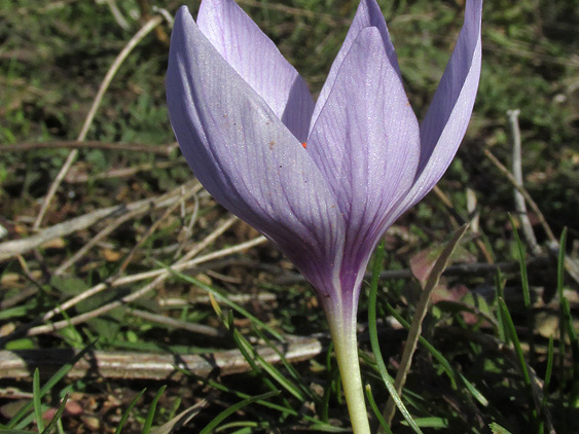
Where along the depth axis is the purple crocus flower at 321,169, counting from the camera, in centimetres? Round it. 13 centimetres from the camera.
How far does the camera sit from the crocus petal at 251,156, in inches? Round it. 5 inches.
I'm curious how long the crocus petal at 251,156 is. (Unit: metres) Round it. Somewhere around 0.04 metres.
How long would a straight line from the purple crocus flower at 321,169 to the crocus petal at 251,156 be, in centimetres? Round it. They're about 1 centimetre apart.
